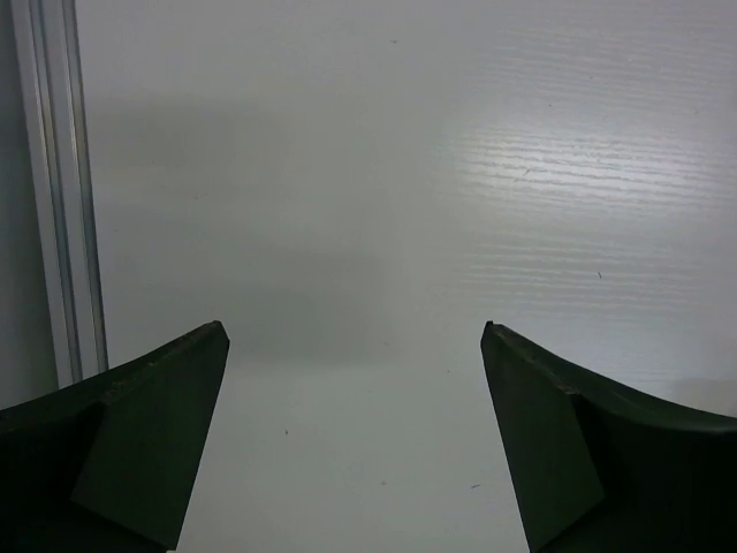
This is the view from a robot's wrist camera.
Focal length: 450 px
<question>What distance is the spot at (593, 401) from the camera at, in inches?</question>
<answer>About 3.2in</answer>
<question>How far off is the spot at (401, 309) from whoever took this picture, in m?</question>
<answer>About 0.257m</answer>
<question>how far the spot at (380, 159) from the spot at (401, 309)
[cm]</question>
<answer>About 8.3cm</answer>
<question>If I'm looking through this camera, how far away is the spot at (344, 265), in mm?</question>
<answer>About 252mm</answer>
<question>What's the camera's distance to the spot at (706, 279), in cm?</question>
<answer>About 25.0cm</answer>
